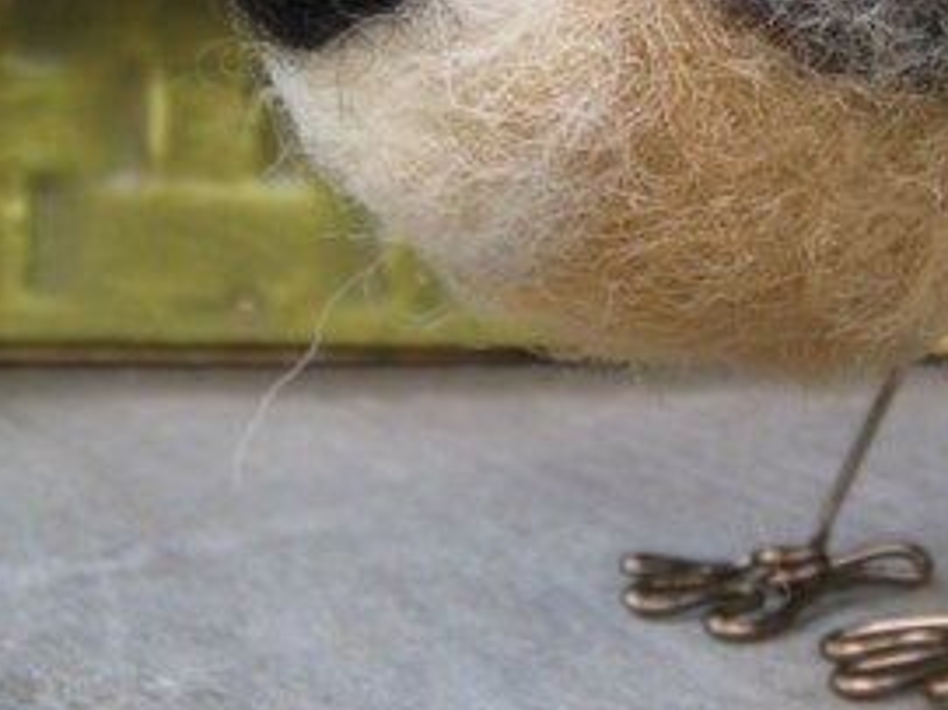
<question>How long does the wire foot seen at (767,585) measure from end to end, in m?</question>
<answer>0.023 metres.</answer>
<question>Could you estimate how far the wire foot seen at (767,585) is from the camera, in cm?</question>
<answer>26.1 centimetres.</answer>
